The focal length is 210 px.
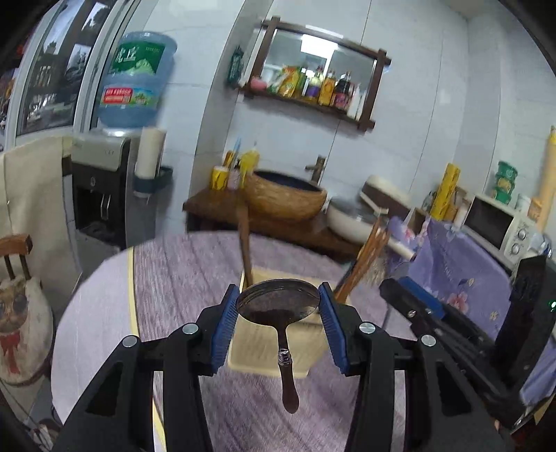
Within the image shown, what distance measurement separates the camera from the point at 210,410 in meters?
0.20

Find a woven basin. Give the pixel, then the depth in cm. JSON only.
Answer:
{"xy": [285, 195], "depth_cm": 79.5}

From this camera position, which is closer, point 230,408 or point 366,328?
point 366,328

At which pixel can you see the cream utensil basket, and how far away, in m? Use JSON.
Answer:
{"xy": [257, 344], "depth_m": 0.242}

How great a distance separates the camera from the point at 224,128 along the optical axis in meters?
1.01

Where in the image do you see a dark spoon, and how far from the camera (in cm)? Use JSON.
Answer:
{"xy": [280, 303], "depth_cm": 11.4}

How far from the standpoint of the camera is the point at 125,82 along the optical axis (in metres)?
0.43

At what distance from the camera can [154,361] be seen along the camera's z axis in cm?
6.2

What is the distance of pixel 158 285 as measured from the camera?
372 millimetres

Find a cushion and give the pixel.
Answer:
[17,306]

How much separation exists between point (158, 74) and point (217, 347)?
0.86 m

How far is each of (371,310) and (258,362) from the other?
351 mm

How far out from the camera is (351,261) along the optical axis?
893 mm

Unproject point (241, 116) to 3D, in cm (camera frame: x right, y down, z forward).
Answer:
(-20.6, -64.9, 104.8)

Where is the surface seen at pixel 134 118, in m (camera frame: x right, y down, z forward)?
(-0.513, -0.411, 0.547)

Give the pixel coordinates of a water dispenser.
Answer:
(101, 188)

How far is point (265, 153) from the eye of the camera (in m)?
1.13

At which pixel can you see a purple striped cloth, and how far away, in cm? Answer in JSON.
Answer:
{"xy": [181, 271], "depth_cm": 43.2}

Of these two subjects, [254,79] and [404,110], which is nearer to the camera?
[254,79]

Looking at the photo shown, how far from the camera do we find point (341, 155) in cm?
111.6

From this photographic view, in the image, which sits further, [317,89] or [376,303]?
[317,89]

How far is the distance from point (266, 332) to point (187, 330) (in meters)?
0.17

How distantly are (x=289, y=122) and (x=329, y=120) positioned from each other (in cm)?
22.7
